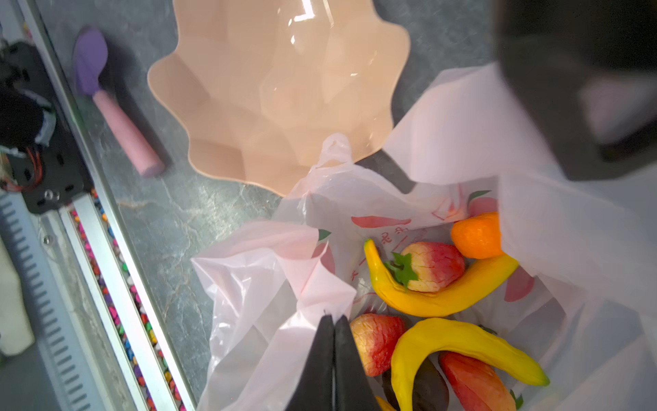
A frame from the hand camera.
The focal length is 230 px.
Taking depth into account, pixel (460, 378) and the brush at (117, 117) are forty-five centimetres apart.
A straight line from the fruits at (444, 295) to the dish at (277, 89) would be twenty-nine centimetres long.
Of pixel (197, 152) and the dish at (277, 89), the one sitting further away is the dish at (277, 89).
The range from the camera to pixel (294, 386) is ten centimetres.
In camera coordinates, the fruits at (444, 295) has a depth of twenty-four centimetres.
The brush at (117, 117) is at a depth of twenty-six centimetres.
